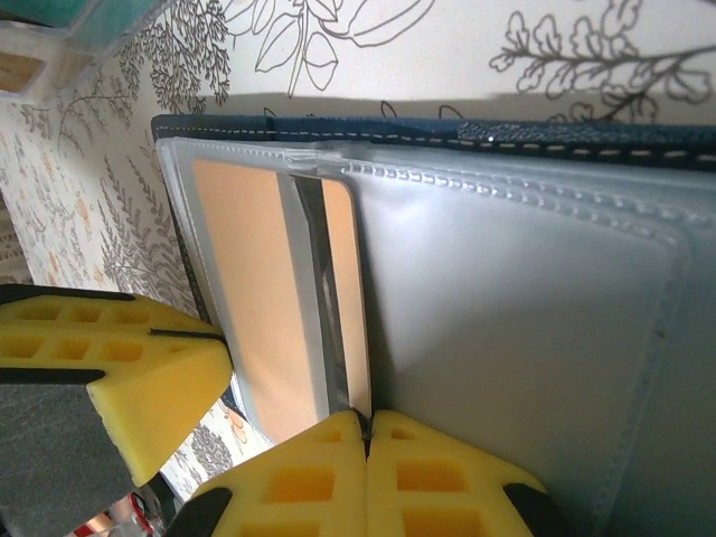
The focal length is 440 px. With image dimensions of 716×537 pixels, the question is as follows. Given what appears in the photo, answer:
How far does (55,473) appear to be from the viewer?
0.348 feet

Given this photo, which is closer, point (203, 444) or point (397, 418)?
point (397, 418)

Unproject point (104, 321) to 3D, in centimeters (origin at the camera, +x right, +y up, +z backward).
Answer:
(-7.7, -1.6, -13.0)

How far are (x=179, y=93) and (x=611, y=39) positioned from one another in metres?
0.112

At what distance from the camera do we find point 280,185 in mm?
85

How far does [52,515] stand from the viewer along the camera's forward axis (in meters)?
0.110

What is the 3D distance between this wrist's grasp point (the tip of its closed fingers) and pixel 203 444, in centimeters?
15.7

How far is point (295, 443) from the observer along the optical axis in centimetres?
7.6

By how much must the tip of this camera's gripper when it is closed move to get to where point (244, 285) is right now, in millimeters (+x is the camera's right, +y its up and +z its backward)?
(-31, 31, -19)

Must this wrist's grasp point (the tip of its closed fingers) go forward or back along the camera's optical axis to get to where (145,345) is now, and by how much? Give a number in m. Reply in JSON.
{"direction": "forward", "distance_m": 0.029}

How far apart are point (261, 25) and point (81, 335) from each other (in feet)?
0.310

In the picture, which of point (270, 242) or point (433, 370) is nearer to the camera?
point (433, 370)

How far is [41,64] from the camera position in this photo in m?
0.164

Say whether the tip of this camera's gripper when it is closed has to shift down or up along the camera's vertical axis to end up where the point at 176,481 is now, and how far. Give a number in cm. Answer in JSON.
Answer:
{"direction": "down", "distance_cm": 10.8}

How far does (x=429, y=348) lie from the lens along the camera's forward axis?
0.073m

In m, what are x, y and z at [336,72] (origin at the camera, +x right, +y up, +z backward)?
(-0.005, 0.036, -0.079)

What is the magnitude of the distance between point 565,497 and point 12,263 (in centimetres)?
67.0

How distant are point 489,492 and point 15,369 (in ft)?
0.353

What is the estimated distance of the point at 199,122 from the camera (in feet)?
0.383

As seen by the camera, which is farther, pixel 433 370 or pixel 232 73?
pixel 232 73

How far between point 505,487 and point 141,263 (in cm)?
18.3

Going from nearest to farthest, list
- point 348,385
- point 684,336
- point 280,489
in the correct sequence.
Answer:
point 684,336 < point 280,489 < point 348,385

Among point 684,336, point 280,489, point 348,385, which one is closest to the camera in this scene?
point 684,336

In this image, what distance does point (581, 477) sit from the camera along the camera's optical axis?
0.061 m

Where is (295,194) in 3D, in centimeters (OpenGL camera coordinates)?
(-1.2, 1.4, -8.3)

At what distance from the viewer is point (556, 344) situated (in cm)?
5.7

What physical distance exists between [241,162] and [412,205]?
4.5 cm
